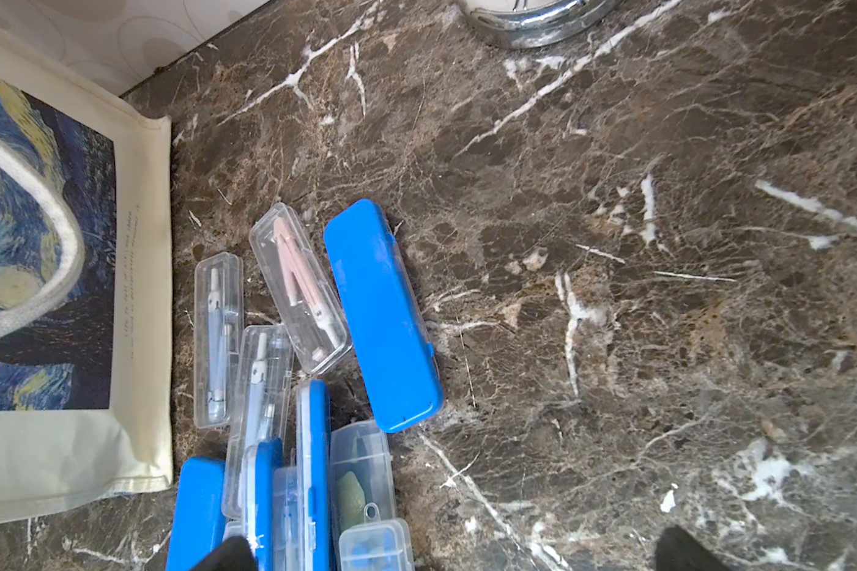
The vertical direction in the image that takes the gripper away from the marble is down.
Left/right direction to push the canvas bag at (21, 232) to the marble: right.
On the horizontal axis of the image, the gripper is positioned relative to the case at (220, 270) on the right.
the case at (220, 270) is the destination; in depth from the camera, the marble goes farther
